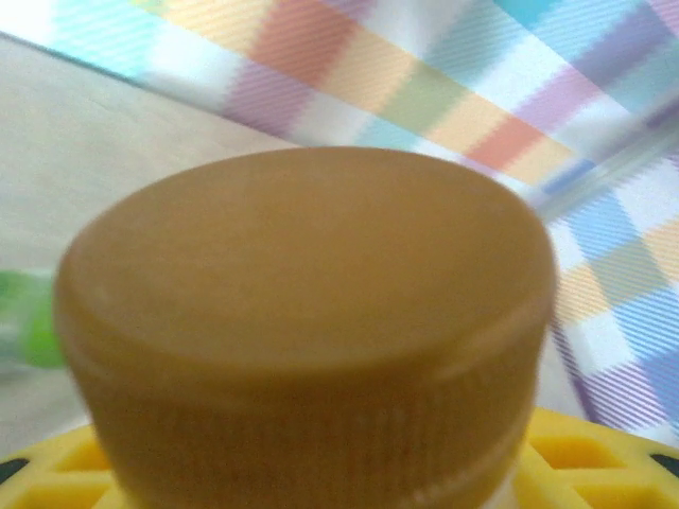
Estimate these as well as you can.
Of the spot at pixel (660, 206) and the spot at pixel (109, 130), which lies nearer to the camera? -> spot at pixel (109, 130)
I'm trying to tell which is farther from the camera, the spot at pixel (590, 221) or the spot at pixel (35, 168). -> spot at pixel (590, 221)
How far does the camera sit from the spot at pixel (528, 142) in centimetres? Round it. Leave out the unit. -> 62
Could you estimate how far the spot at pixel (590, 371) is from the camera in centimetres? Round it. Leave out the unit. -> 68
Tell me the distance from the viewpoint to the spot at pixel (629, 228). [centimetres] Round it. Leave out the unit. -> 67
